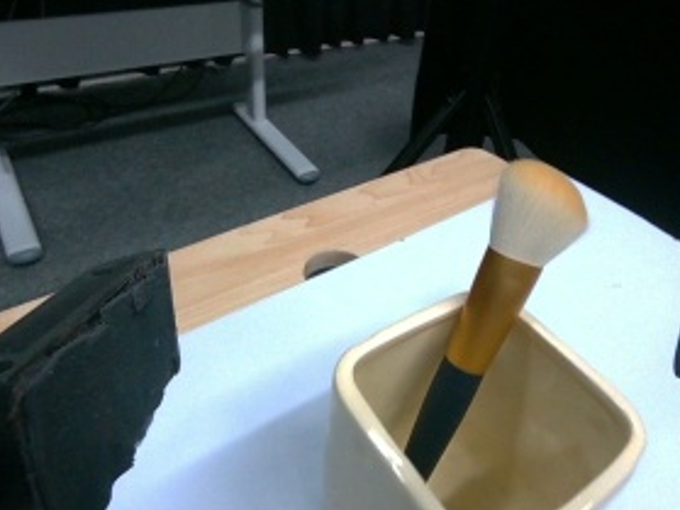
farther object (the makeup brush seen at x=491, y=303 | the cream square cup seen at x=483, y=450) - The cream square cup
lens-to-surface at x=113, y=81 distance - 1992 mm
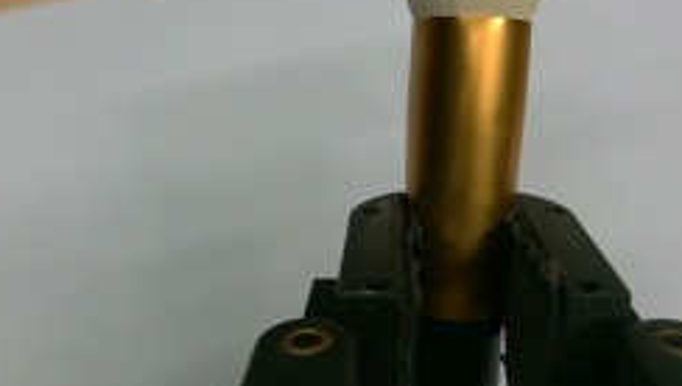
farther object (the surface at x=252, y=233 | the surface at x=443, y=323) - The surface at x=252, y=233
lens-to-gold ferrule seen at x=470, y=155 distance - 80 mm
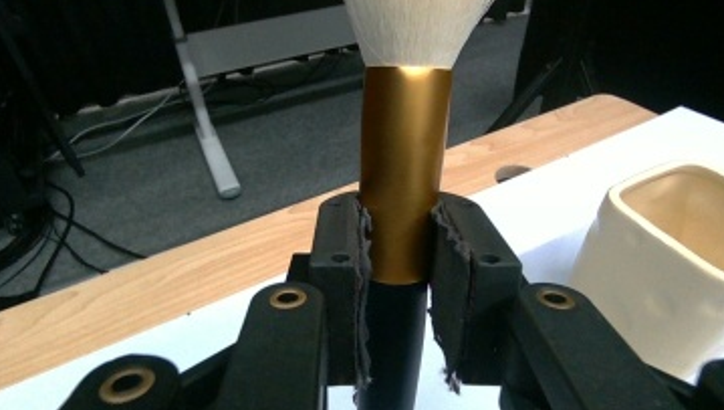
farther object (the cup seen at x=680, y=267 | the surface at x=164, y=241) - The surface at x=164, y=241
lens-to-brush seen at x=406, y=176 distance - 82 mm
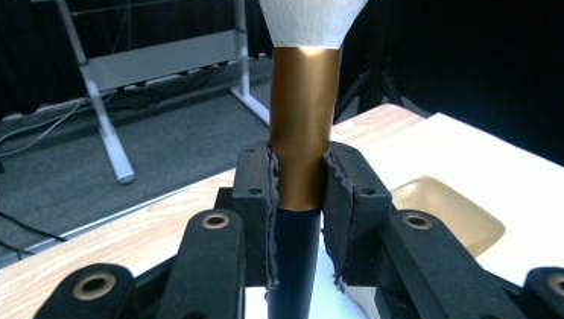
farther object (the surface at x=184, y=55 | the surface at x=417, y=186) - The surface at x=184, y=55
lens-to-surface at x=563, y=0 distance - 927 mm
